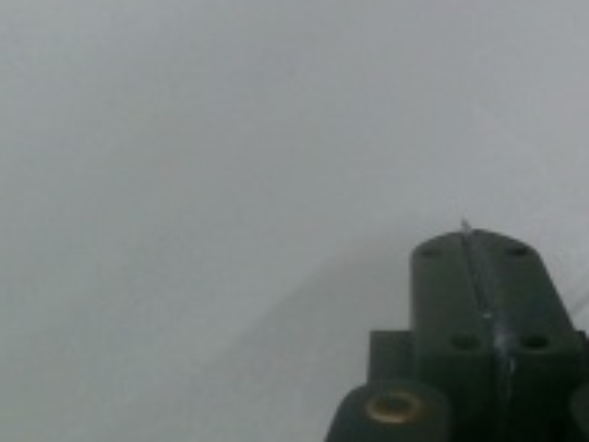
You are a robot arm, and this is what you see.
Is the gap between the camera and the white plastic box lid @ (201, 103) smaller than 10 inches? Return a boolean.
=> true
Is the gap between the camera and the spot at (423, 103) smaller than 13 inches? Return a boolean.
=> true
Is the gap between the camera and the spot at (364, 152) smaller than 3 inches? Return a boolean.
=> false
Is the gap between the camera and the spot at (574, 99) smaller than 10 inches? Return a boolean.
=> true
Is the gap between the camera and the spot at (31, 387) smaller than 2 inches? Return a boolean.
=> false
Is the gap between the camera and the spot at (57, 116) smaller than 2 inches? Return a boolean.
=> false
